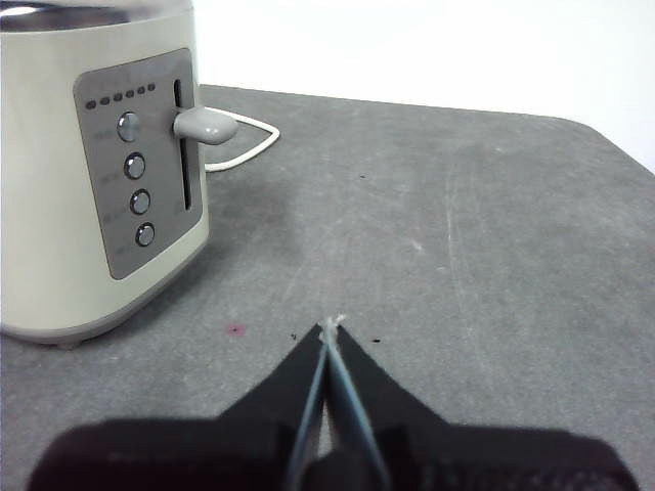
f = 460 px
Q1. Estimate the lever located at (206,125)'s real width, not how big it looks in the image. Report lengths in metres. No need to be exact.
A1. 0.03

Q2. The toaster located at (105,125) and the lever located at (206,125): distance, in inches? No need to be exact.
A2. 2

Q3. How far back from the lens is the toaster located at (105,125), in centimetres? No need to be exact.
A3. 21

